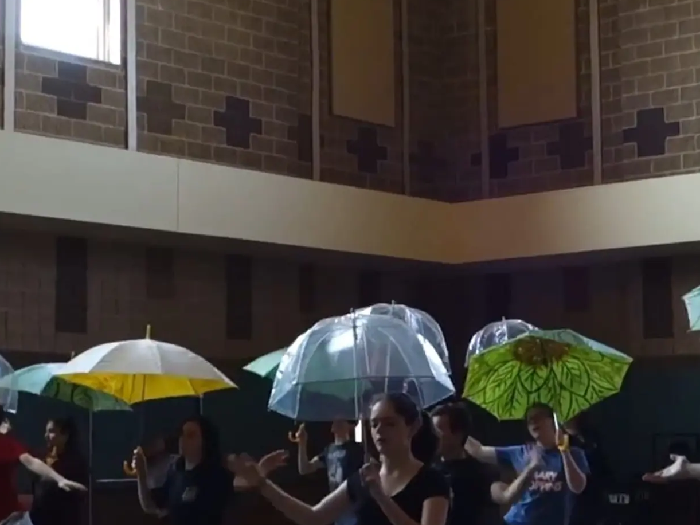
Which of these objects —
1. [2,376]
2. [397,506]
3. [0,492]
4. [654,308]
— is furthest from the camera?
[654,308]

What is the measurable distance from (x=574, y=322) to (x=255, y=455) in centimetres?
383

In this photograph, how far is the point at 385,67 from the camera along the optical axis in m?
17.3

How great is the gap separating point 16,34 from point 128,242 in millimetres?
2305

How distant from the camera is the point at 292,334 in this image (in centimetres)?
1664

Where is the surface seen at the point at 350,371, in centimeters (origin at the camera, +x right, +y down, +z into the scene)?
(0, 53, 751)

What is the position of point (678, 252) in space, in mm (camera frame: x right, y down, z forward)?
(3474, -106, 16222)

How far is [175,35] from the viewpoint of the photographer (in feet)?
49.9

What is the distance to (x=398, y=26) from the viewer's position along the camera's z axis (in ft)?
57.2

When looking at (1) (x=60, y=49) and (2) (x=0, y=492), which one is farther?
(1) (x=60, y=49)

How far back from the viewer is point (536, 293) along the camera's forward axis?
17453 mm

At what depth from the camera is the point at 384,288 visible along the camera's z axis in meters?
17.7

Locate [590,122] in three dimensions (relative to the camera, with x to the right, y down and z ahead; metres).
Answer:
(2.59, -1.51, 16.52)

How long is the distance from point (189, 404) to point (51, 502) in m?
4.56

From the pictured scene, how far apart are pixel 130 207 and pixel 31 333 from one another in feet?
4.88

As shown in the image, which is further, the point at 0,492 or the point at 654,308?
the point at 654,308

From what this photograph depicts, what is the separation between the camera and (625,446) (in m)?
17.1

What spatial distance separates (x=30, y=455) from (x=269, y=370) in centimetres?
214

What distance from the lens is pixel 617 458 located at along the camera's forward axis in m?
17.1

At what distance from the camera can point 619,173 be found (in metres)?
16.3

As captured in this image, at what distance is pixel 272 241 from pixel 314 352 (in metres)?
7.61

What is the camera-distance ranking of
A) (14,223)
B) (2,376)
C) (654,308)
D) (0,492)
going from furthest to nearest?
1. (654,308)
2. (14,223)
3. (2,376)
4. (0,492)

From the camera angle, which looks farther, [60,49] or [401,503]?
[60,49]
